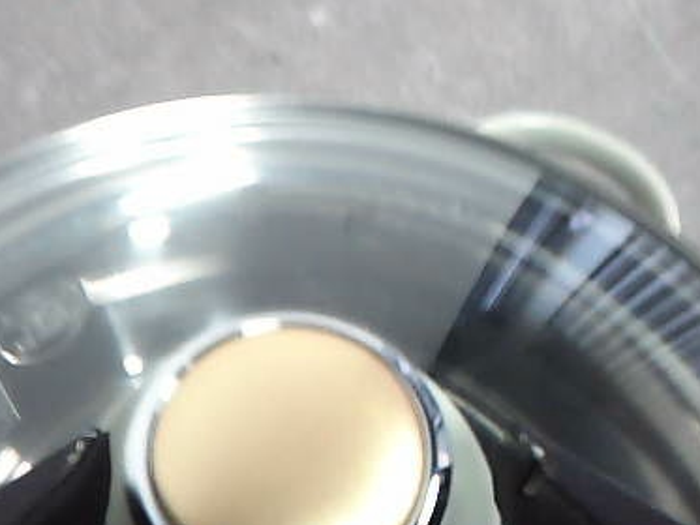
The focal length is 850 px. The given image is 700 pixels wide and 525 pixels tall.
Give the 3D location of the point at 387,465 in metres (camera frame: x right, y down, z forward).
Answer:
(0.005, 0.029, 0.120)

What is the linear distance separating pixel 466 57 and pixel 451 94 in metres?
0.029

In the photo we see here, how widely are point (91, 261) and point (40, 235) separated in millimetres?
15

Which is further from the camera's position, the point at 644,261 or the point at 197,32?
the point at 197,32

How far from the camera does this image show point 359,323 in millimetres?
234

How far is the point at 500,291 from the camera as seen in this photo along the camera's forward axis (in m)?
0.229

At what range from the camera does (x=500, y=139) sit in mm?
235

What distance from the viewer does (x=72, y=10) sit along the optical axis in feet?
1.496

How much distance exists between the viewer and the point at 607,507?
4.03 inches

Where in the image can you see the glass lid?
(256, 207)

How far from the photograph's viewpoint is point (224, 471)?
0.387ft

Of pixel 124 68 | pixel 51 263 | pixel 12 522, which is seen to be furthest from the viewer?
pixel 124 68

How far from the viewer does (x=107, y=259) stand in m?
0.217

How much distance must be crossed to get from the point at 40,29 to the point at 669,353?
36.7 cm

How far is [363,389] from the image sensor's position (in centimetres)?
12.8

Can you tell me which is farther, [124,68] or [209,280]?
[124,68]

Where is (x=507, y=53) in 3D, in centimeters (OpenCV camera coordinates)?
(8.2, -11.0, 45.6)

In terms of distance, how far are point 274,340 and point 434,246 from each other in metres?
0.107
